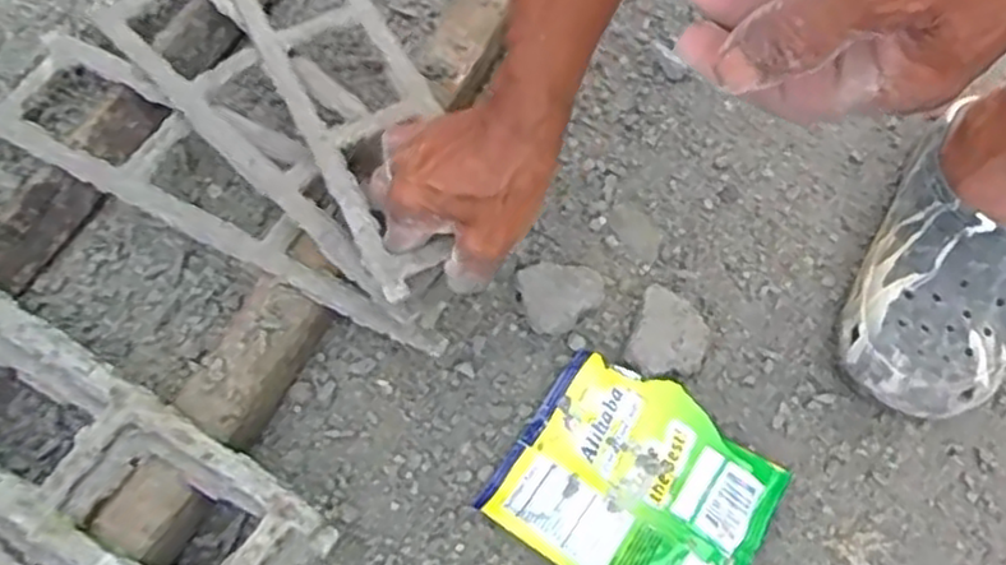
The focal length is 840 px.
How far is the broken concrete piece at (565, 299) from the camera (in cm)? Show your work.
Edges: (517, 292), (606, 292)
Actual size: about 6.1 cm
Apparent size = 606 - 517 = 89 px
Distance = focal length * actual size / apparent size = 840 * 6.1 / 89 = 57.6 cm
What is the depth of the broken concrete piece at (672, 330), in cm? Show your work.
Edges: (676, 293), (646, 376)
Actual size: about 6.0 cm
Apparent size = sqrt((676 - 646)^2 + (376 - 293)^2) = 88 px
Distance = focal length * actual size / apparent size = 840 * 6.0 / 88 = 57.3 cm
